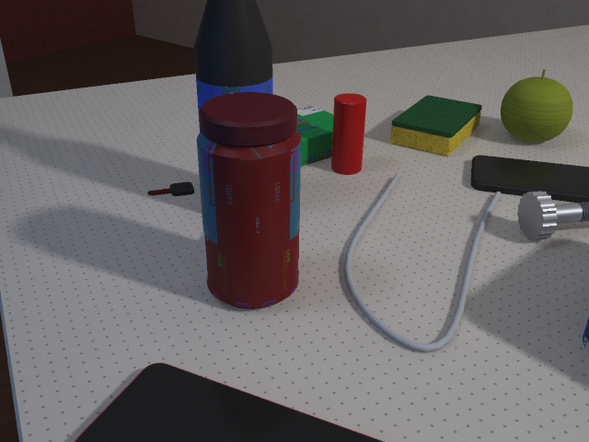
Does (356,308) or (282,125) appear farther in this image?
(356,308)

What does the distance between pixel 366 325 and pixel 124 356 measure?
0.152 m

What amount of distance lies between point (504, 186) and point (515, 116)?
4.83 inches

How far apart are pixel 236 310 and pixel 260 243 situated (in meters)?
0.057

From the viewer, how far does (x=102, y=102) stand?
0.774m

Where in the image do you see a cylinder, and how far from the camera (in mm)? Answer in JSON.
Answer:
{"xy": [348, 133], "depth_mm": 576}

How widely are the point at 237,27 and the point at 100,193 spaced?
0.209m

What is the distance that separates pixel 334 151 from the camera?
0.593m

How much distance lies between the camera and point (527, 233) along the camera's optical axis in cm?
49.5

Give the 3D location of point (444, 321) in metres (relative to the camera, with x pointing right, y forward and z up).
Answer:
(0.098, 0.404, -0.066)

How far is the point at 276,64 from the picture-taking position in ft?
3.059

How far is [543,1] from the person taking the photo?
2.552 m

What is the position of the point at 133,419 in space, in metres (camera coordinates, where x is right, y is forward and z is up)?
(-0.083, 0.319, -0.102)

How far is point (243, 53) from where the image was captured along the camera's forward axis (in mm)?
449

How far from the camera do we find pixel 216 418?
320 mm

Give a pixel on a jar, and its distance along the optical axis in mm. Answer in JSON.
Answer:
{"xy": [250, 197], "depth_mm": 365}

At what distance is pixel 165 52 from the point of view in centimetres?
388.9

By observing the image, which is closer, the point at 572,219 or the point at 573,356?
the point at 573,356

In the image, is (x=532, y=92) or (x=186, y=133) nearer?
(x=532, y=92)
